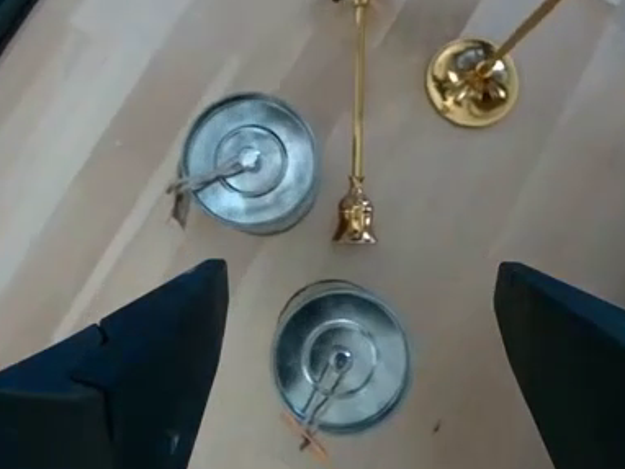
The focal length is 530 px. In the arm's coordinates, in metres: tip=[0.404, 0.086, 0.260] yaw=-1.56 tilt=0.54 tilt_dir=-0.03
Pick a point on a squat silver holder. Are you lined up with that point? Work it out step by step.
Squat silver holder: at (341, 355)
Going straight down, the gripper lands at: (323, 289)
Error right in the picture ~ 0.010 m
Error up in the picture ~ -0.035 m
Picture right, in the arm's axes = (cos(yaw), sin(yaw)) = (cos(-1.56), sin(-1.56)) = (0.011, -1.000)
Picture up, in the arm's axes = (-sin(yaw), cos(yaw)) = (1.000, 0.011)
Move = error right * picture right + error up * picture up = 0.010 * (0.011, -1.000) + (-0.035) * (1.000, 0.011) = (-0.035, -0.010) m
New position = tip + move = (0.404, 0.086) + (-0.035, -0.010) = (0.369, 0.076) m
Distance to move = sqrt((-0.035)**2 + (-0.010)**2) = 0.036 m
Lined up (within 0.02 m)? 0.036 >= 0.02, so no
